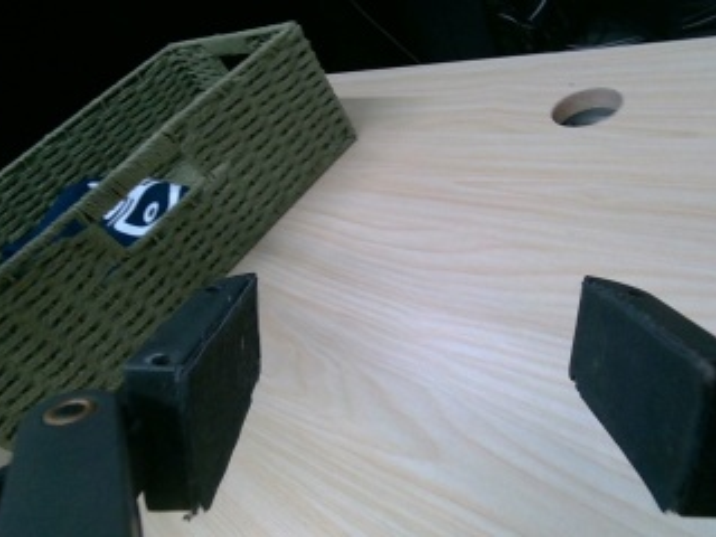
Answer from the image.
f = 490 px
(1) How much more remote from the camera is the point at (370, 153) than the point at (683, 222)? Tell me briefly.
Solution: About 196 millimeters.
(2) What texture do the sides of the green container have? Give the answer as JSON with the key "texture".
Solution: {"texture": "woven"}
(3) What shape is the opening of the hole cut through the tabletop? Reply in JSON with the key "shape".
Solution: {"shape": "round"}
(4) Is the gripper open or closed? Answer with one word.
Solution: Open
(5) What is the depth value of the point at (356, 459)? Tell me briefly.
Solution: Looks like 249 millimeters.
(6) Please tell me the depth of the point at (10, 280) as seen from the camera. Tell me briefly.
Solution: Close to 311 millimeters.
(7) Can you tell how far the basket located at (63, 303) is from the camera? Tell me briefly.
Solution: The depth is 334 millimeters.
